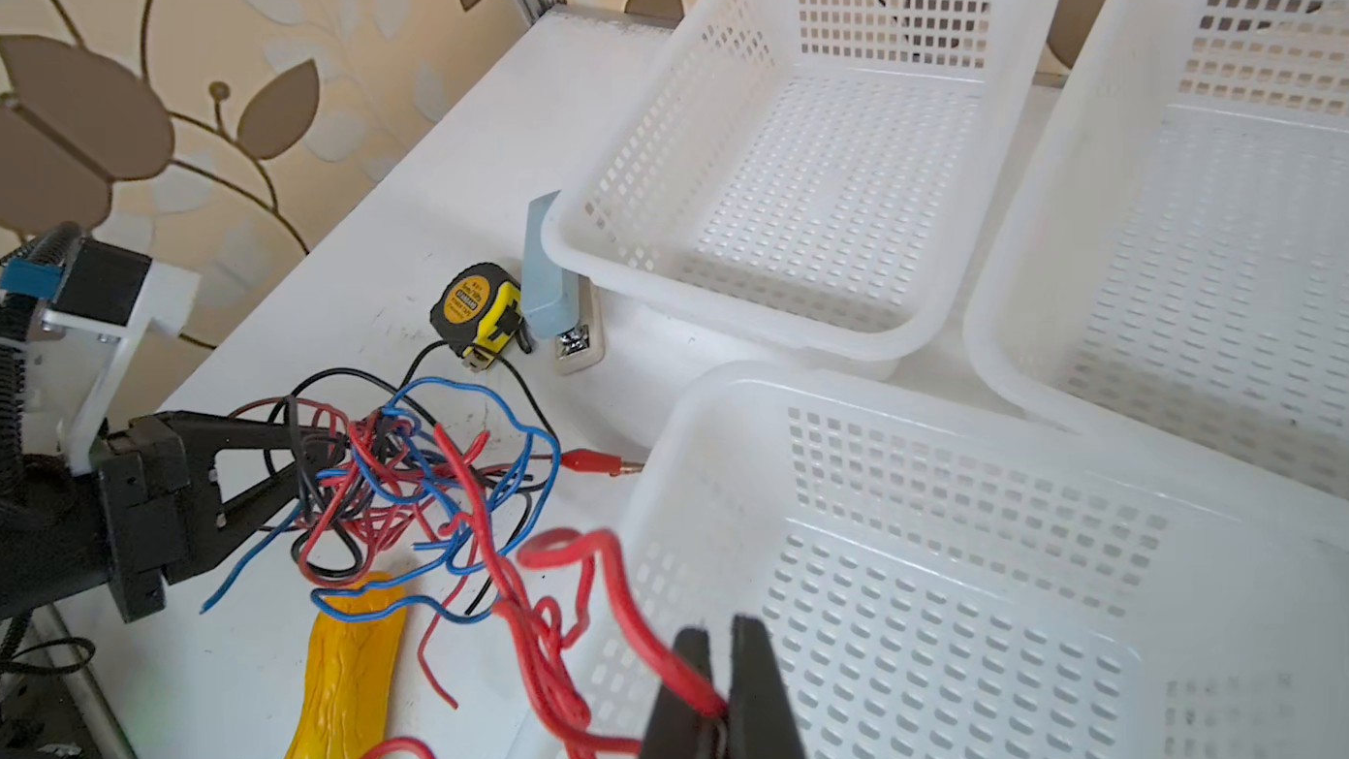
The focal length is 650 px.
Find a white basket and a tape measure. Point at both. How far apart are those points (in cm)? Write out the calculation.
White basket: pixel (782, 198), depth ≈ 52.7 cm
Tape measure: pixel (478, 319), depth ≈ 50.0 cm
Gap across the image ≈ 25.3 cm
Depth gap = 52.7 - 50.0 = 2.7 cm
Total distance = √(gap across the image² + depth gap²) = √(25.3² + 2.7²) = 25.4 cm
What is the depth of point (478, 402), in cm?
49.8
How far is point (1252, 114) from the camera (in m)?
0.449
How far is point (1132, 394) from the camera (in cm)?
36.9
